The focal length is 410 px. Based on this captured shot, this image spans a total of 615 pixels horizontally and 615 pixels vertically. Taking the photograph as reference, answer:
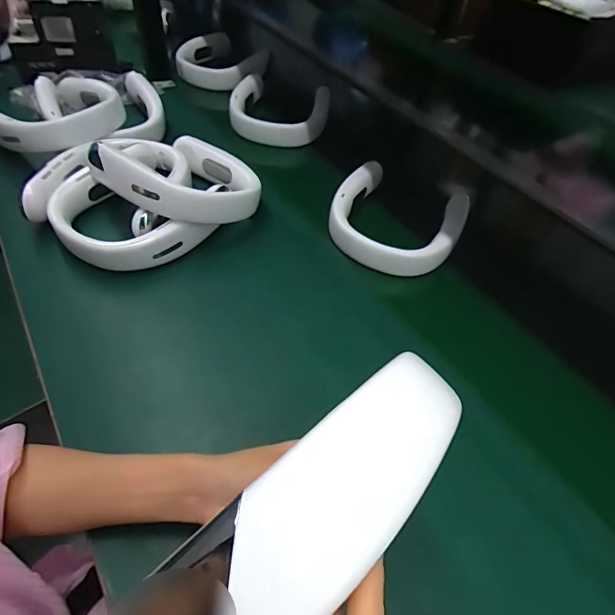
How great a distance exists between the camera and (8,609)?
241mm

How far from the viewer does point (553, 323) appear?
1.64m

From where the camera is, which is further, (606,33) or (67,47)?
(606,33)

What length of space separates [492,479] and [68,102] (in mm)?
901

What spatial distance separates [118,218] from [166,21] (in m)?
0.76

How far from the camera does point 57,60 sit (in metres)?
0.77

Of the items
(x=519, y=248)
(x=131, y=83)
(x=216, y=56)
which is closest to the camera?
(x=131, y=83)

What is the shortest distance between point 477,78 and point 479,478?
134.5 centimetres

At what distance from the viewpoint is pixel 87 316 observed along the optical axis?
46.8 centimetres

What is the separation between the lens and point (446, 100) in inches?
57.63

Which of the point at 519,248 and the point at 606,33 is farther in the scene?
the point at 519,248

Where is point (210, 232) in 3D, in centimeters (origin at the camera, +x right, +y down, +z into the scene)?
(-13.0, -10.1, 55.0)

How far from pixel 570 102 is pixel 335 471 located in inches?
61.24

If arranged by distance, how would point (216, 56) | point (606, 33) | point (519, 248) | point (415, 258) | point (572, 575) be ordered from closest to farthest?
point (572, 575) < point (415, 258) < point (216, 56) < point (606, 33) < point (519, 248)

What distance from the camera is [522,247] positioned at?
1684 mm

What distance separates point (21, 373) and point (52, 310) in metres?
0.21

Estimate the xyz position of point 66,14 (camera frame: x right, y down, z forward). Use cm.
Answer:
(-44.6, -54.3, 76.1)

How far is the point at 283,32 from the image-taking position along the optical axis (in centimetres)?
118.4

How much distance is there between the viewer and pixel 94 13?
0.75 metres

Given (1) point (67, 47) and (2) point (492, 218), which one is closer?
(1) point (67, 47)

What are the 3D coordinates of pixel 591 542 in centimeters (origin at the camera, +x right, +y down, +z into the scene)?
(29.7, 24.6, 43.0)

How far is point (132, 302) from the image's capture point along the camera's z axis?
1.602 ft

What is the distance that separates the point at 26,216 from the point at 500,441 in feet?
2.21
